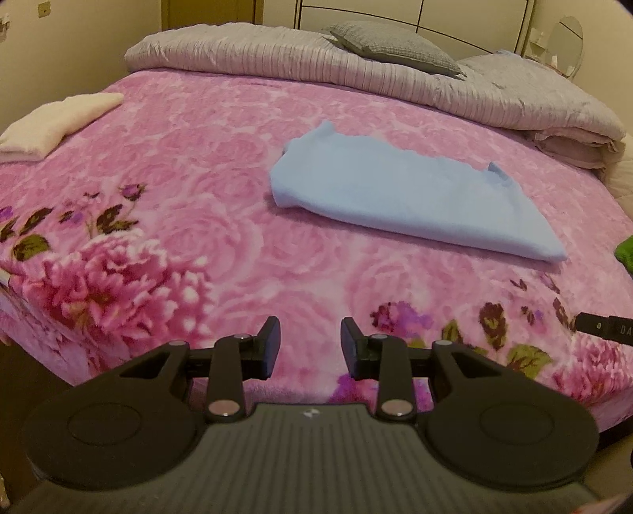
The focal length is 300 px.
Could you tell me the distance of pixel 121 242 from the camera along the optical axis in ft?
0.941

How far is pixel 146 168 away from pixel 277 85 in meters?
0.508

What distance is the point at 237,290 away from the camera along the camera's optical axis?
0.274 m

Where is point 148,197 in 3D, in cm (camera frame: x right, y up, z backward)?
(-23.0, 8.0, -35.2)

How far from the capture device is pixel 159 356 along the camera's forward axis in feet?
0.279

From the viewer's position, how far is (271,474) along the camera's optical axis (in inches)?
1.72

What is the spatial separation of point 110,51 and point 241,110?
179.8 cm

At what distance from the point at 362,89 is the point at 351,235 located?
2.118ft

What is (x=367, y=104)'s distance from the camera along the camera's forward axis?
70.2 cm

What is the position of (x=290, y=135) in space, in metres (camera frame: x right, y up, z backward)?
(-0.048, 0.232, -0.529)

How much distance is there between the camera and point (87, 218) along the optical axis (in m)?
0.304

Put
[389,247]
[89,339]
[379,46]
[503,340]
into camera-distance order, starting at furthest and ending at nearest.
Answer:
[379,46] > [389,247] > [503,340] > [89,339]

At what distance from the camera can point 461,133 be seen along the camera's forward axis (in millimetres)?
682

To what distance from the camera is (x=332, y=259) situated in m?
0.316

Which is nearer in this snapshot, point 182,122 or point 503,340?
point 503,340

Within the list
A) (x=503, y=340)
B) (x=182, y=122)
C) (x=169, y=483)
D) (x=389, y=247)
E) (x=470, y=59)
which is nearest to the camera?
(x=169, y=483)

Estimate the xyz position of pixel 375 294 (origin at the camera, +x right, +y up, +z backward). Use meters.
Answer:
(0.061, -0.040, -0.292)

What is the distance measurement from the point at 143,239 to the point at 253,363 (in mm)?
272

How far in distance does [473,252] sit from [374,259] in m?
0.153

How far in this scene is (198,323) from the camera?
245mm

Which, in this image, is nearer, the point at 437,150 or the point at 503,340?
the point at 503,340

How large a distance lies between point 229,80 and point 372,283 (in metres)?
0.778

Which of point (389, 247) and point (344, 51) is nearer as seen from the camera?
point (389, 247)
